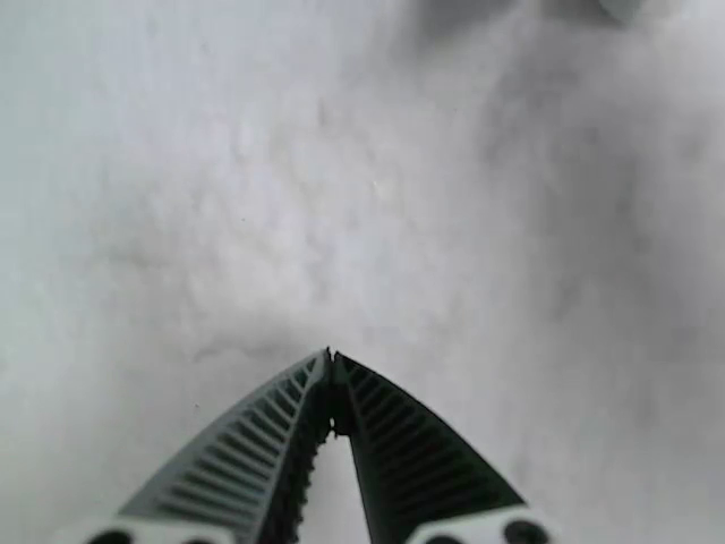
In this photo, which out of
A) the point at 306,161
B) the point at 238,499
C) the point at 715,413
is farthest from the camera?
the point at 306,161

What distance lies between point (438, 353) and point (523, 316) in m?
0.027

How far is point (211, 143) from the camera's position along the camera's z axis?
183 mm

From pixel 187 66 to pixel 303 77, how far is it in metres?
0.046

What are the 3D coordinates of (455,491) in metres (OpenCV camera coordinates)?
(0.016, 0.037, 0.086)

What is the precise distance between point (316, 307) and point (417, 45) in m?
0.091

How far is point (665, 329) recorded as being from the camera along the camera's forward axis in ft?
0.461

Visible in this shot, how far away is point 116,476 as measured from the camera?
178 mm

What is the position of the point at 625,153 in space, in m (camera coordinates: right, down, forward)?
(0.076, -0.034, 0.148)

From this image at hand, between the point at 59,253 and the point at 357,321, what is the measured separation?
0.119m

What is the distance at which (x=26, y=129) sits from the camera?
205 millimetres

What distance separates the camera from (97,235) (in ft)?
0.626

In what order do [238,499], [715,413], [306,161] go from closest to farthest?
[238,499]
[715,413]
[306,161]

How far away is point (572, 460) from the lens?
0.143 meters

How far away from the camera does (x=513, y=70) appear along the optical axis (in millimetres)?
158

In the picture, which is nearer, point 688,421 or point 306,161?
point 688,421

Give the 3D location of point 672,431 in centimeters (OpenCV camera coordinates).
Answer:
(8.3, 4.3, 13.8)

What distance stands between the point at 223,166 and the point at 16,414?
0.121 metres

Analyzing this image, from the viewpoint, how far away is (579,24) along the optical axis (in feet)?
0.507

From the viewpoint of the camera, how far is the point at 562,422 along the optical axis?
14.5 cm

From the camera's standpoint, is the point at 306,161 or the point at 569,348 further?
the point at 306,161

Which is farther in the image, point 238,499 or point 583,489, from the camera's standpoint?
point 583,489

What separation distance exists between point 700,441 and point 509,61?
0.121 m
